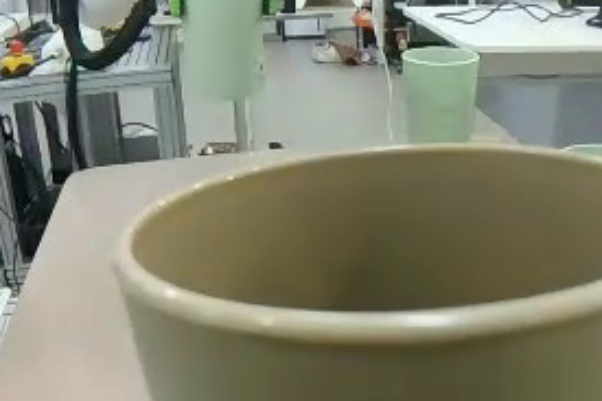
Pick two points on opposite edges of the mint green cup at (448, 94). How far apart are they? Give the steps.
Real size ≈ 7.9 cm
Edges: (406, 94), (476, 94)
Apparent size = 476 - 406 = 70 px
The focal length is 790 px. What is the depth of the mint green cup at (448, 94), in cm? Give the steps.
Depth = focal length * real size / apparent size = 790 * 7.9 / 70 = 89.2 cm
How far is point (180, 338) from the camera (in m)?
0.07
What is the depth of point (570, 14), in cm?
214.7
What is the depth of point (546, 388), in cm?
7.0
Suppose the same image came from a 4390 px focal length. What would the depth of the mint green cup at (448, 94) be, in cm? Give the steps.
Depth = focal length * real size / apparent size = 4390 * 7.9 / 70 = 495.4 cm
